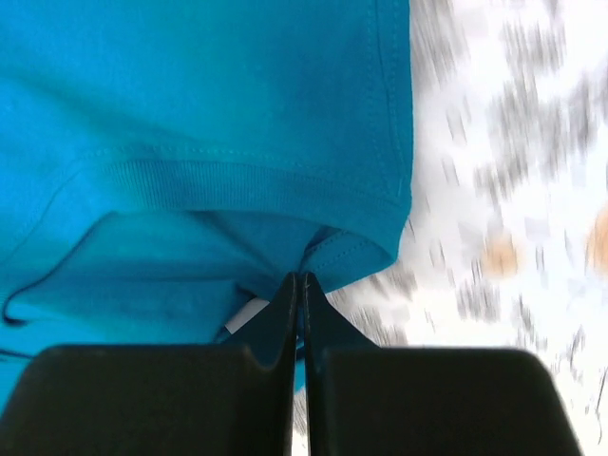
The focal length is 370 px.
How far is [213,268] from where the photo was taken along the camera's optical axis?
14.3 cm

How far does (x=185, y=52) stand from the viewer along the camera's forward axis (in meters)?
0.11

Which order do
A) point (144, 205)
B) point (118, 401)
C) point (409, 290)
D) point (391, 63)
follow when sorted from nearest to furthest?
point (118, 401)
point (391, 63)
point (144, 205)
point (409, 290)

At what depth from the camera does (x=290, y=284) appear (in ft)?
0.42

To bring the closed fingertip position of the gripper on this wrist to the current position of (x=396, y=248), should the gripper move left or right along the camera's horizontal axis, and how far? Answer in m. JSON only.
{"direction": "right", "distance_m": 0.034}

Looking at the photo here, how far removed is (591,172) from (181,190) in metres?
0.14

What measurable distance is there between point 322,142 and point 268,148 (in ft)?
0.06

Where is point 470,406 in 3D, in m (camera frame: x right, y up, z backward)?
(0.014, -0.014, -0.030)

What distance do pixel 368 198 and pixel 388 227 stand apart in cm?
1.3

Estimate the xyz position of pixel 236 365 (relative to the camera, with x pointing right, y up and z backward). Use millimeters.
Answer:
(-6, -12, -34)

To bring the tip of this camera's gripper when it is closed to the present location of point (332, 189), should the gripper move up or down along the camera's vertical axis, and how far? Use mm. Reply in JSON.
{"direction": "up", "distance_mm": 33}

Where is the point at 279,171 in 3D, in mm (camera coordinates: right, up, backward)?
(-8, 20, -123)

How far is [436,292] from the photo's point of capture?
0.15 m

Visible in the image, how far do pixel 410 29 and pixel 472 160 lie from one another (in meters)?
0.05

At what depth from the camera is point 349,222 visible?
128 mm

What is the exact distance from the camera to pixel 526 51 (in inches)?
4.18

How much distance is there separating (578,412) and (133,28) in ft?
0.81

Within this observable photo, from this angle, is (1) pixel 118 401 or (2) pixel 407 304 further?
(2) pixel 407 304

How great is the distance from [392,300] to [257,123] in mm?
89

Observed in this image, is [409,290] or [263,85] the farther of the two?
[409,290]

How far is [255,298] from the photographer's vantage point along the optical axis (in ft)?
0.49

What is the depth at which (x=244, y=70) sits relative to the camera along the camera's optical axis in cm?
11.1

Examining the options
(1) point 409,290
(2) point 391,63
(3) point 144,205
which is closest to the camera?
(2) point 391,63

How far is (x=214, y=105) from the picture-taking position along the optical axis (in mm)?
116

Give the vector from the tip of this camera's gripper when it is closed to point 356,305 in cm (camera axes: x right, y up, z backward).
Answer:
(2.3, -1.2, -0.7)

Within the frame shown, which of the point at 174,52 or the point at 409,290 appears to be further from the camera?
the point at 409,290

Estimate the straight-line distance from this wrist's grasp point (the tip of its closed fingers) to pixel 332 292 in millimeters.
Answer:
15
